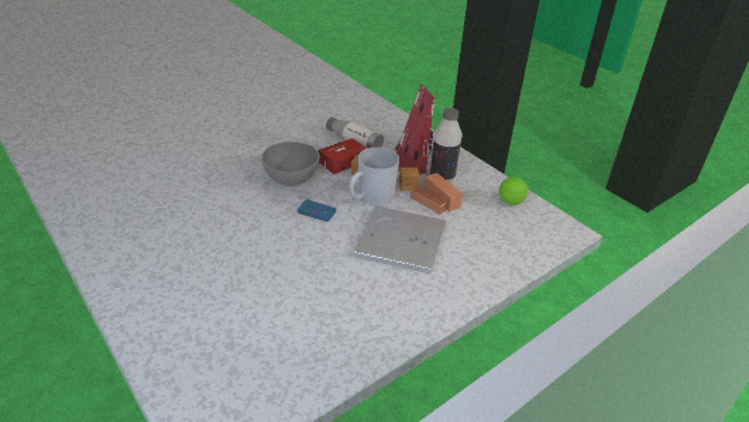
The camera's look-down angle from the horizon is 37°.
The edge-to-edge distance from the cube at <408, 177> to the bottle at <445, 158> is 0.031m.
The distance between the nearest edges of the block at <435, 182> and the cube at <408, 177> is 0.012m.
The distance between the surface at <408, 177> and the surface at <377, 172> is 0.100m.
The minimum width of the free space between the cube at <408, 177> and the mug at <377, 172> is 0.017m.
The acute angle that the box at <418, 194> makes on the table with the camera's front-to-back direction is 48°.
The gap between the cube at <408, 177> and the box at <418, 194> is 0.010m.
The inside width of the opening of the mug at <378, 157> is 0.076m.
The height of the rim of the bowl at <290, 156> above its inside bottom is 0.050m.
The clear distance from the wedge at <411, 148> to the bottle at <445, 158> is 0.010m.
